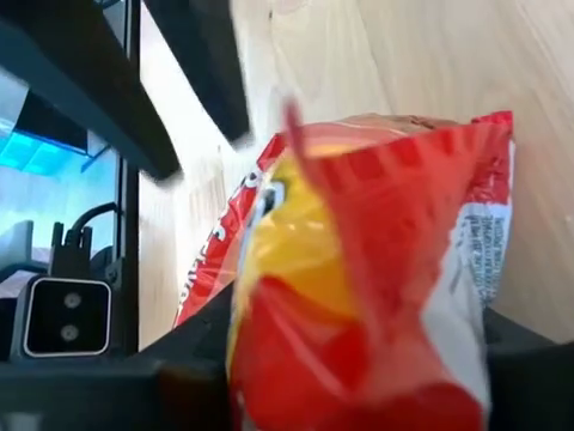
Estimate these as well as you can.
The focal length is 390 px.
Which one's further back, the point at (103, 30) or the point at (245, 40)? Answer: point at (245, 40)
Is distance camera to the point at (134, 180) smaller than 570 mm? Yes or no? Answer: Yes.
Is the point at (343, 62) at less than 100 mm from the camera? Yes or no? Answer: No.
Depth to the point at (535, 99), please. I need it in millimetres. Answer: 111
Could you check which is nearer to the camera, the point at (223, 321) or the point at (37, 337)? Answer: point at (223, 321)
